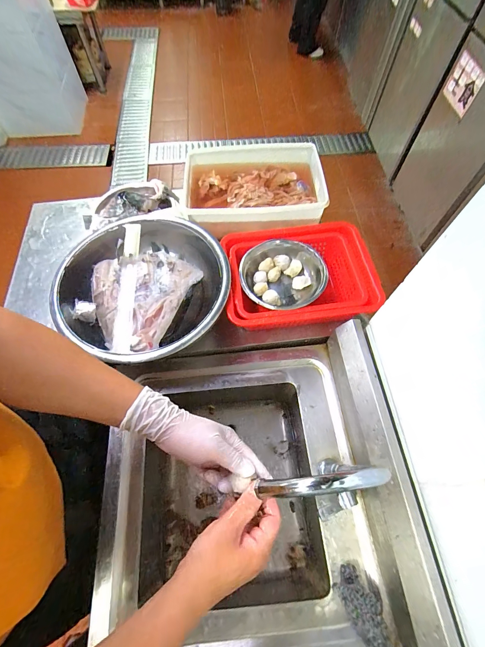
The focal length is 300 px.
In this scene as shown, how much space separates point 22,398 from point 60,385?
0.041 metres

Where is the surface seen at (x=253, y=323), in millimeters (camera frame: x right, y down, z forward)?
(22, 0, 563)

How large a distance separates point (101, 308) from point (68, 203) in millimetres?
449

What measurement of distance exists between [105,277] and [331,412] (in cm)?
53.8

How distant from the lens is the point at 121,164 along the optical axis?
2236 mm

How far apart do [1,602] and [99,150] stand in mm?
2567

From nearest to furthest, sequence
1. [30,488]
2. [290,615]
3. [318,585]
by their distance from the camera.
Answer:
[30,488]
[290,615]
[318,585]

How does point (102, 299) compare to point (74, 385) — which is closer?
point (74, 385)

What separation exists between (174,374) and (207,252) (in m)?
0.304

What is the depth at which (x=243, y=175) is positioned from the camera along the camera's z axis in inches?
31.24

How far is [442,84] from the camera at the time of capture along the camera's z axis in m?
1.375

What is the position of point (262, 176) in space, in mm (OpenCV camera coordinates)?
(53, -393, 796)

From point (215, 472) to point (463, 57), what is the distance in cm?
179.2

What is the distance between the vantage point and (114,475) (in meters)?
0.549

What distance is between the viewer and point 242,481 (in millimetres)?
383

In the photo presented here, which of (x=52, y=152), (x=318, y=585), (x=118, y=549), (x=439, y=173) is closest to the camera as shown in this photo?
(x=118, y=549)

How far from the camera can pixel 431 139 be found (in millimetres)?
1658

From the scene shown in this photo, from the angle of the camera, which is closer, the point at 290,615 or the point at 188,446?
the point at 188,446

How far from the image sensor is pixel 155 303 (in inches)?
24.52

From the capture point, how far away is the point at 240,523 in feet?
1.123

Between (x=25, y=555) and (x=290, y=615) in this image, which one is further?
(x=290, y=615)

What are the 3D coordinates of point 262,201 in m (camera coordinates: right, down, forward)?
(0.050, -0.312, 0.758)

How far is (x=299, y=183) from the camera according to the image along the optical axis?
0.782 m
